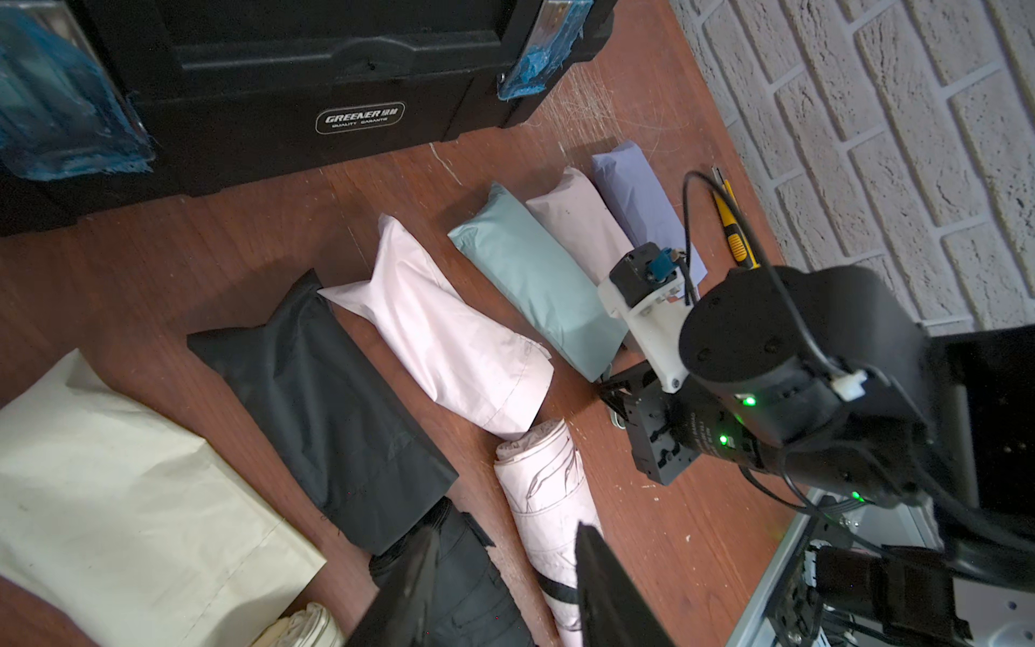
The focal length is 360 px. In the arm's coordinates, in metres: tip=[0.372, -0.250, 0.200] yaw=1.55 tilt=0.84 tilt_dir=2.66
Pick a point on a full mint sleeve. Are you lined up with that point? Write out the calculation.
Full mint sleeve: pixel (531, 280)
Spot straight below the gripper: (402, 481)
Error right in the picture ≈ 0.094 m
Error up in the picture ≈ 0.142 m
Picture right, in the arm's axes = (cos(yaw), sin(yaw)) = (cos(1.55), sin(1.55)) = (0.021, 1.000)
Picture up, in the arm's axes = (-sin(yaw), cos(yaw)) = (-1.000, 0.021)
Move = error right · picture right + error up · picture up = 0.094 · (0.021, 1.000) + 0.142 · (-1.000, 0.021) = (-0.140, 0.097) m
New position = tip + move = (0.372, -0.250) + (-0.140, 0.097) = (0.232, -0.153) m
Distance to move = √((-0.140)² + 0.097²) = 0.170 m
Lined up (within 0.02 m)? 0.170 ≥ 0.02, so no
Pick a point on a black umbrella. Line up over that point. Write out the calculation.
Black umbrella: pixel (465, 583)
Spot straight below the gripper: (402, 481)
Error right in the picture ≈ 0.042 m
Error up in the picture ≈ -0.058 m
Picture right, in the arm's axes = (cos(yaw), sin(yaw)) = (cos(1.55), sin(1.55)) = (0.021, 1.000)
Picture up, in the arm's axes = (-sin(yaw), cos(yaw)) = (-1.000, 0.021)
Move = error right · picture right + error up · picture up = 0.042 · (0.021, 1.000) + (-0.058) · (-1.000, 0.021) = (0.059, 0.041) m
New position = tip + move = (0.372, -0.250) + (0.059, 0.041) = (0.431, -0.209) m
Distance to move = √(0.059² + 0.041²) = 0.072 m
Lined up to begin with (within 0.02 m)? 0.072 ≥ 0.02, so no
